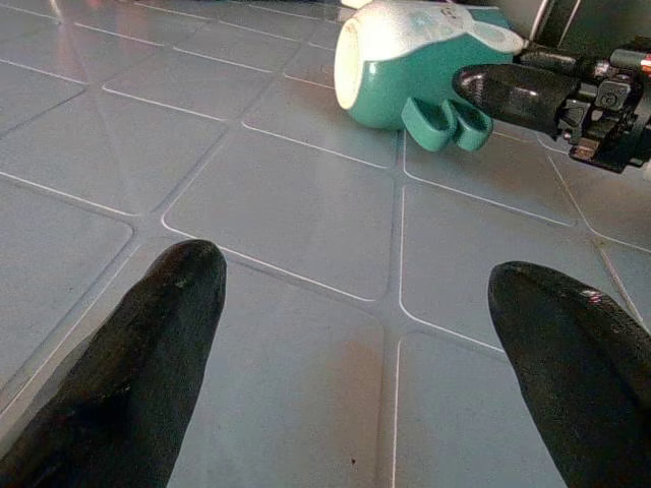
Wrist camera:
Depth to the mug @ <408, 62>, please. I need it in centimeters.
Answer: 23.1 centimeters
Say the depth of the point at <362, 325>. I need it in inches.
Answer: 5.9 inches
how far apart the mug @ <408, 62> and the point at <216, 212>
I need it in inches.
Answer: 5.4 inches
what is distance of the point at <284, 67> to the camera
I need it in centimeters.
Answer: 35.5 centimeters
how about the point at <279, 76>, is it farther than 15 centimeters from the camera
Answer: Yes
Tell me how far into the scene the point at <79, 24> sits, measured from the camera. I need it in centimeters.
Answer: 37.1 centimeters
